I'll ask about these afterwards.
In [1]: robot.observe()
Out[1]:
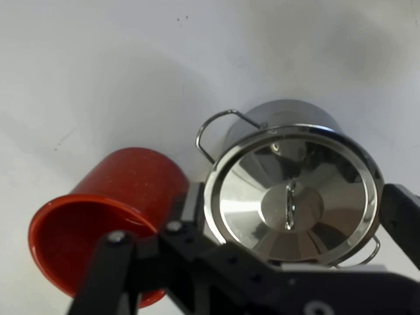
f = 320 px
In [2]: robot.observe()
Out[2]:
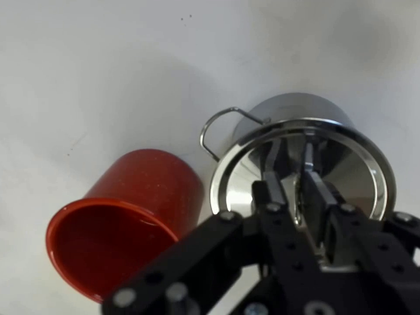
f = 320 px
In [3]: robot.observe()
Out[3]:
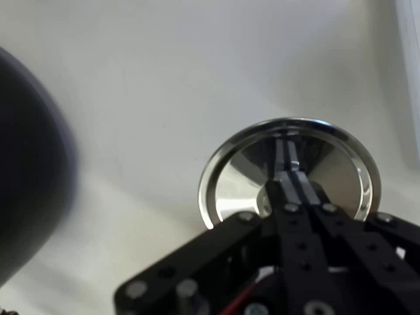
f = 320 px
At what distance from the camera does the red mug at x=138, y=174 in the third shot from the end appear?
approximately 22 cm
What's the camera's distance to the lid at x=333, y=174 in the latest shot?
approximately 18 cm
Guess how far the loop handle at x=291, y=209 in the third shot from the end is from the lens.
approximately 18 cm
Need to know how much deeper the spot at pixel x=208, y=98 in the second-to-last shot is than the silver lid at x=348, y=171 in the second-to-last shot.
approximately 6 cm
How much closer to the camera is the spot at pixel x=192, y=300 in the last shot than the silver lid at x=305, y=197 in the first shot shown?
9 cm
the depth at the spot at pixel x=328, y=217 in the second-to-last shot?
approximately 12 cm
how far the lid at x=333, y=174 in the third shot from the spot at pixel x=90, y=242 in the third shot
approximately 28 cm
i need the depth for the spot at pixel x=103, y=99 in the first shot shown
approximately 24 cm
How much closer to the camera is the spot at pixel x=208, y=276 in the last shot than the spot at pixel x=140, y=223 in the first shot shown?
19 cm
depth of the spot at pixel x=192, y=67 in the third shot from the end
approximately 22 cm
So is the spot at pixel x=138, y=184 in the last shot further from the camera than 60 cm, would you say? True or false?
false
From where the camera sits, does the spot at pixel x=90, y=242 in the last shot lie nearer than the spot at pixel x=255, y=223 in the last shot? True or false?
false
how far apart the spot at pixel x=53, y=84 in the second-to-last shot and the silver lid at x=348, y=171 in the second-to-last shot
approximately 21 cm
